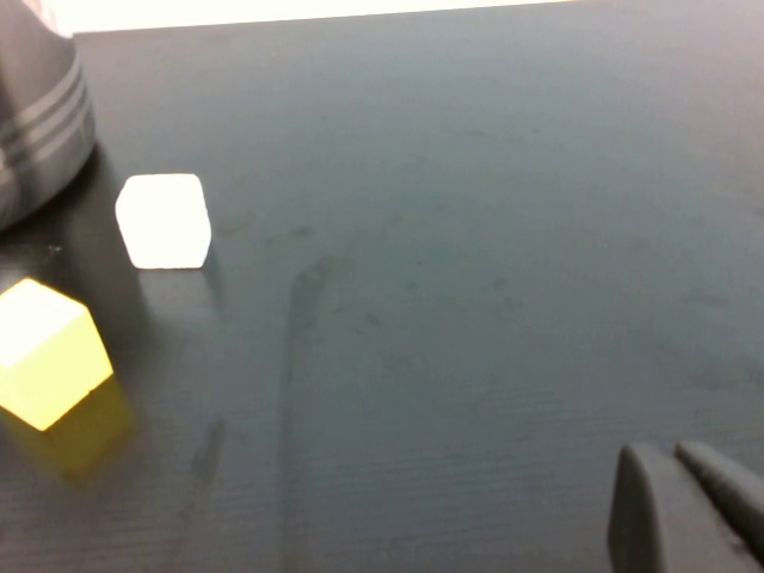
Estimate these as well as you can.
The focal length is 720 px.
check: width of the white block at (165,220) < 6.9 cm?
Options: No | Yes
Yes
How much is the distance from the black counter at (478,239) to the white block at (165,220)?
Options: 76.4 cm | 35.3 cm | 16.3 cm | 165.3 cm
16.3 cm
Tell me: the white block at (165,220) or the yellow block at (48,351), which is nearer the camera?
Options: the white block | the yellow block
the yellow block
